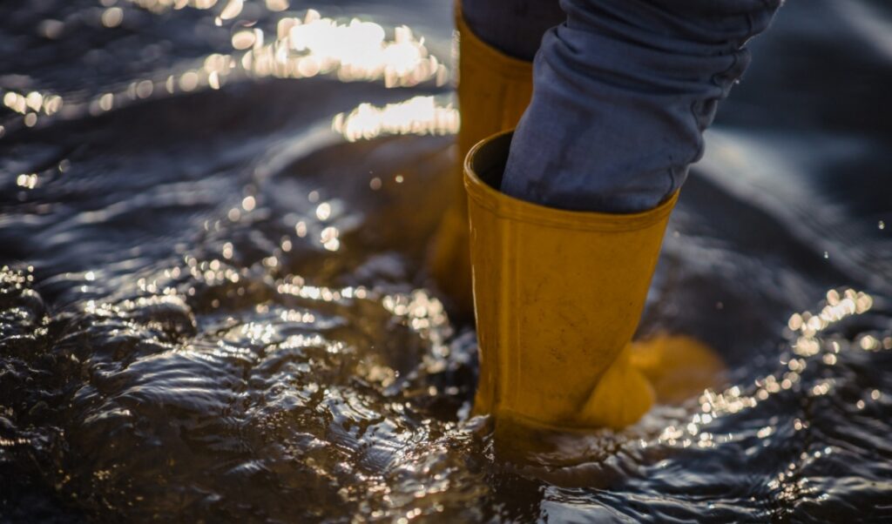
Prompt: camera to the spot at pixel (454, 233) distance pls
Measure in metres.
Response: 1.143 m

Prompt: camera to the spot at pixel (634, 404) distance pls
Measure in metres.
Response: 1.027 m

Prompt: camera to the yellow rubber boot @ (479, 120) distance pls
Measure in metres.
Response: 1.078 m

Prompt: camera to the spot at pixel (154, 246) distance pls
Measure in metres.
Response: 1.143 m

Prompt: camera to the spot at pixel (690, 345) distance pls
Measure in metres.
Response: 1.152 m

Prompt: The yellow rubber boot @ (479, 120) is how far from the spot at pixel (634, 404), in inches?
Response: 10.6 in

